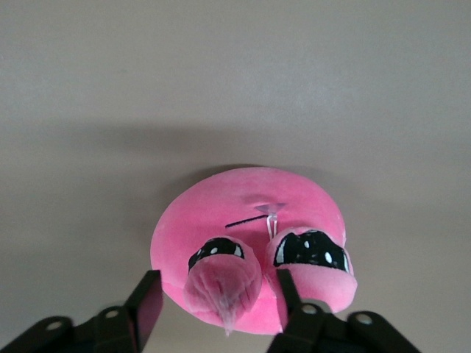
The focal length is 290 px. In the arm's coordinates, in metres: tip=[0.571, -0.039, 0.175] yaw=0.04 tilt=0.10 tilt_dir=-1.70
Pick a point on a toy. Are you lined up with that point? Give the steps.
Toy: at (246, 223)
Spot straight below the gripper: (218, 281)
Error right in the image ~ 0.017 m
Error up in the image ~ 0.008 m
Image right, in the arm's axes = (cos(yaw), sin(yaw)) = (cos(0.04), sin(0.04)) = (0.999, 0.040)
Image up, in the arm's axes = (-sin(yaw), cos(yaw)) = (-0.040, 0.999)
Move = error right * image right + error up * image up = 0.017 * (0.999, 0.040) + 0.008 * (-0.040, 0.999) = (0.017, 0.009) m
Target = tip + move = (0.571, -0.039) + (0.017, 0.009) = (0.588, -0.030) m
Distance to move = sqrt(0.017**2 + 0.009**2) = 0.019 m
Lined up (within 0.02 m)? 0.019 < 0.02, so yes
